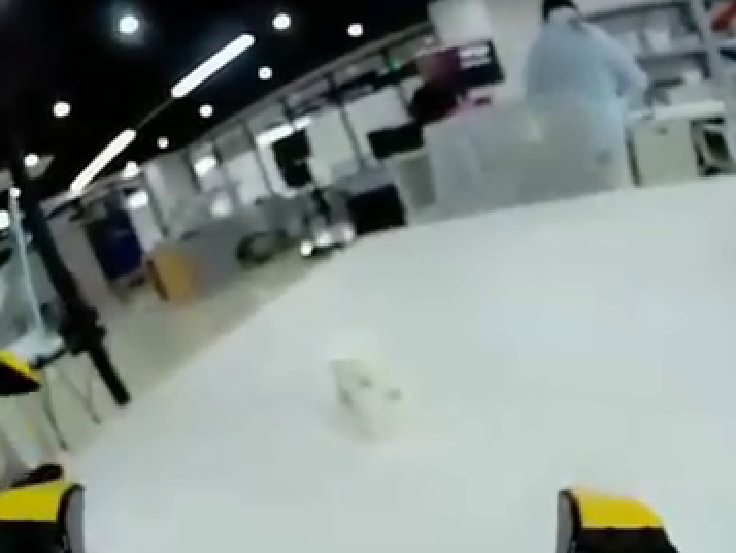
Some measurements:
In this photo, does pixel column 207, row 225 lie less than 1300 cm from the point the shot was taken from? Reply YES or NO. YES
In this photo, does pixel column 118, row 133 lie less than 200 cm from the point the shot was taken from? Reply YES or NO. NO
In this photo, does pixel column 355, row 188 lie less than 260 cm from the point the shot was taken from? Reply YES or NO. NO
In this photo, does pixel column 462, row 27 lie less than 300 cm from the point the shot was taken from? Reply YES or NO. NO
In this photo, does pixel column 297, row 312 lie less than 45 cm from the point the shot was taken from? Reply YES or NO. NO
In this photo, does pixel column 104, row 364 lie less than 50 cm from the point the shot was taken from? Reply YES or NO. NO
